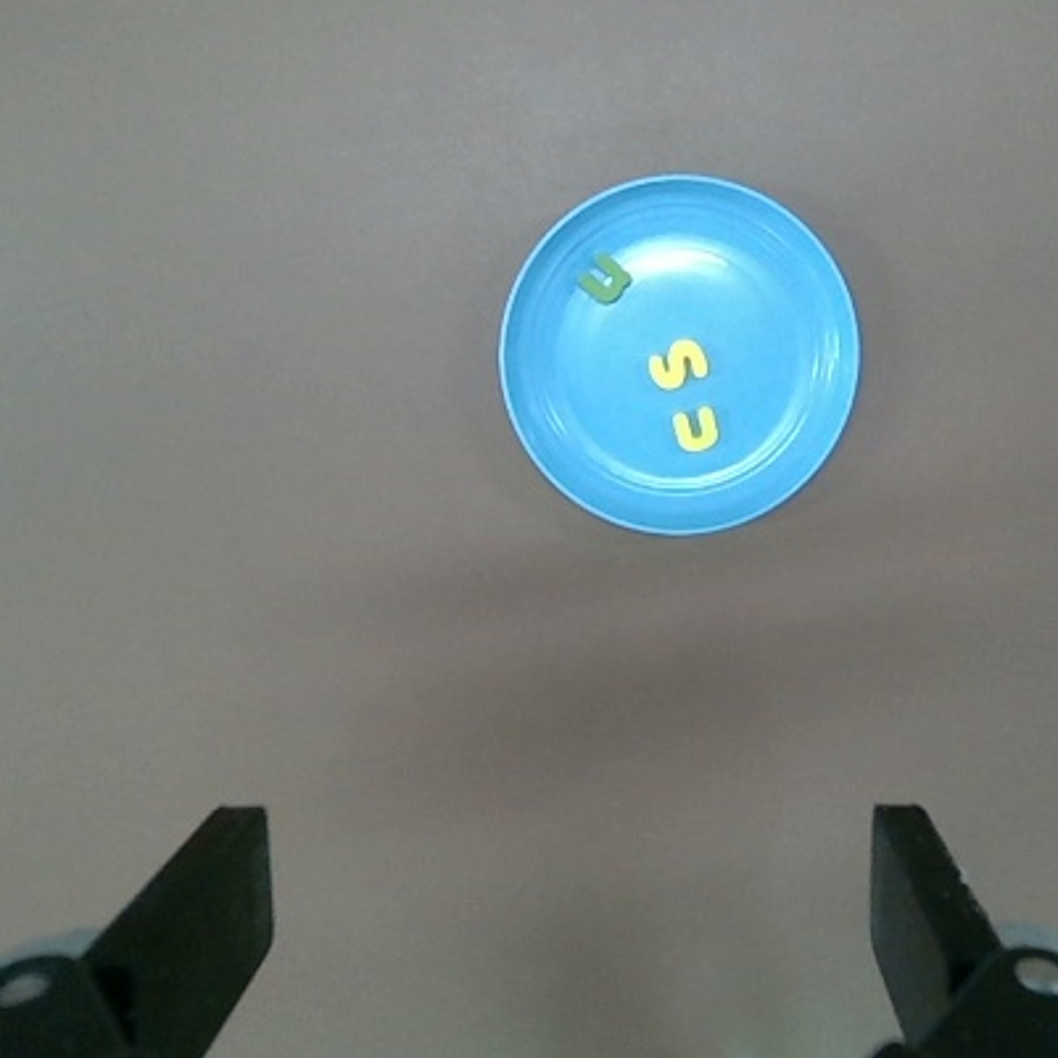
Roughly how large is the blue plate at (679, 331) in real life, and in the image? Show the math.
Actual size ≈ 19.7 cm
Edge pixels: (553, 482), (807, 228)
Apparent size = √((807 − 553)² + (482 − 228)²) = 359 px
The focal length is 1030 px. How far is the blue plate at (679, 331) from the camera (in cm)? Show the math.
Depth = focal length × actual size / apparent size = 1030 × 19.7 / 359 = 56.5 cm
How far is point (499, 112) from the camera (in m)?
0.57
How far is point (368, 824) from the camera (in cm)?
62.6
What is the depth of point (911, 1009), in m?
0.13
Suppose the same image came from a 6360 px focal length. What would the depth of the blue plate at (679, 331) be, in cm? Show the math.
Depth = focal length × actual size / apparent size = 6360 × 19.7 / 359 = 349.0 cm
